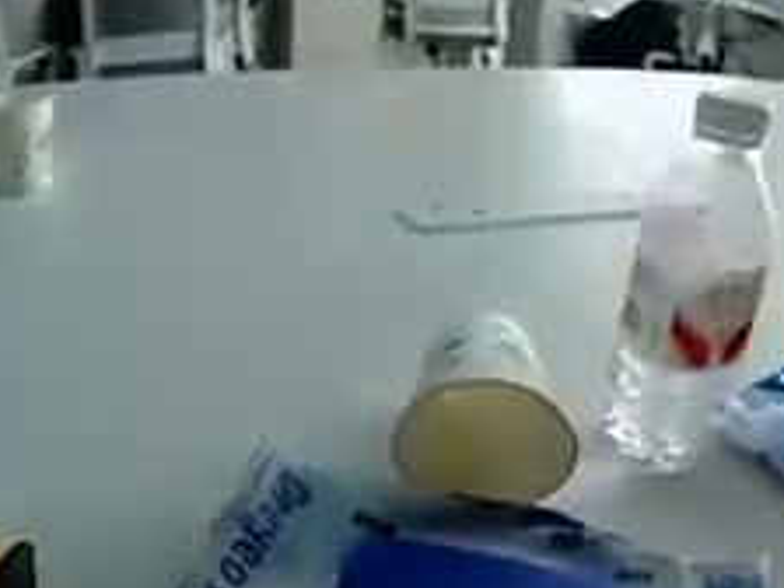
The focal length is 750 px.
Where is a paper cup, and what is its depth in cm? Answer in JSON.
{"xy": [481, 428], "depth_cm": 28.6}
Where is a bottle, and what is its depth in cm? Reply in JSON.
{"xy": [705, 218], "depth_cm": 28.5}
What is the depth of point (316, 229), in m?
0.557
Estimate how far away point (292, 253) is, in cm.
52.0
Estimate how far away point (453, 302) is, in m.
0.471
